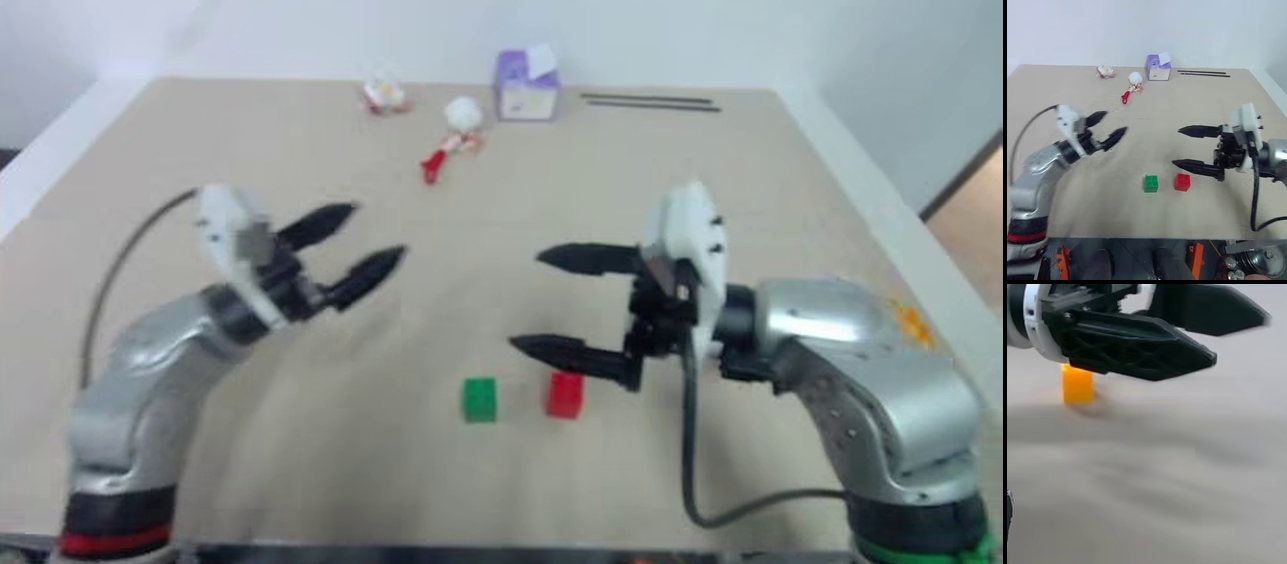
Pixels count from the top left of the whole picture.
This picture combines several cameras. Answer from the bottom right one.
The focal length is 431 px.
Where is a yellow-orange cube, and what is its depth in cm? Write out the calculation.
Pixel: (1079, 383)
Opposite edges: (1061, 386), (1094, 385)
Apparent size = √((1094 - 1061)² + (386 - 385)²) = 33 px
True size ≈ 3.2 cm
Distance = focal length × true size / apparent size = 431 × 3.2 / 33 = 41.8 cm
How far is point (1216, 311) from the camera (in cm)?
27.3
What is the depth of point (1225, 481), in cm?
34.9
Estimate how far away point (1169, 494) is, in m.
0.335
